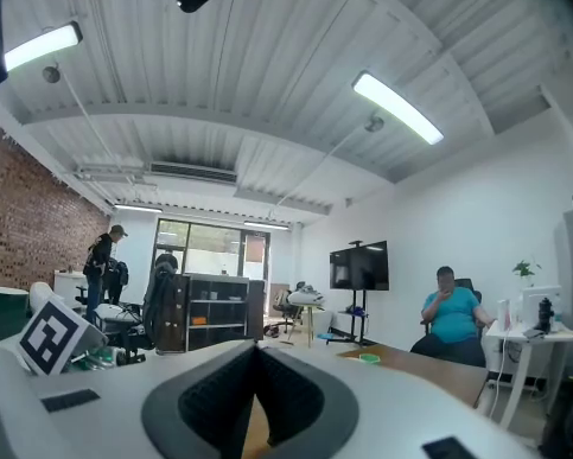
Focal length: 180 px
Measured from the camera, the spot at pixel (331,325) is 3.70 metres away.
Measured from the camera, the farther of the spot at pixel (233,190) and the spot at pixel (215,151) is the spot at pixel (233,190).
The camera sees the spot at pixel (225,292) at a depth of 2.10 metres.
